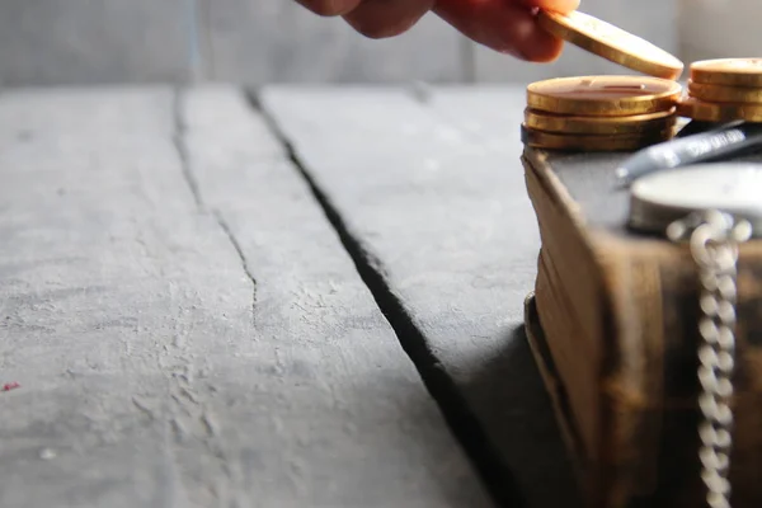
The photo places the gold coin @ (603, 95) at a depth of 35.7 cm.
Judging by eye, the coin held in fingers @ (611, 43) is 36.3 cm from the camera.
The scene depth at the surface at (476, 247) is 47.8 cm.
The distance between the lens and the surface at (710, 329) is 29.2 cm.
